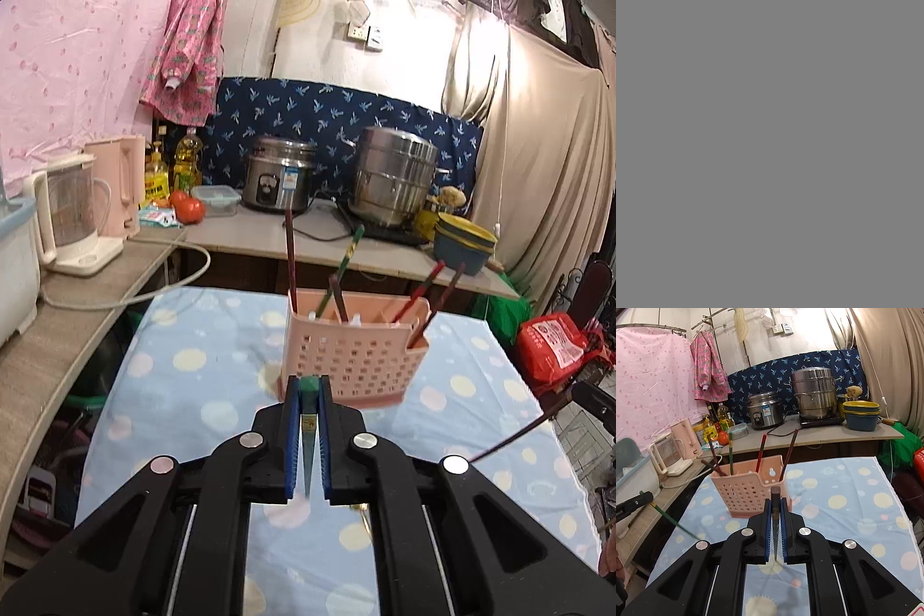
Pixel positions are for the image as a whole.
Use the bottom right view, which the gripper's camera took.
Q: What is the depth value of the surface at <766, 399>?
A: Close to 37.6 in.
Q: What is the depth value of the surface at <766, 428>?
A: Close to 41.2 in.
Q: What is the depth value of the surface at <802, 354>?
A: Close to 36.4 in.
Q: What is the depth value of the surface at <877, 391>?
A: Close to 30.2 in.
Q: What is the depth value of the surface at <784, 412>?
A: Close to 49.9 in.
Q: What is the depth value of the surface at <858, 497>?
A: Close to 13.5 in.
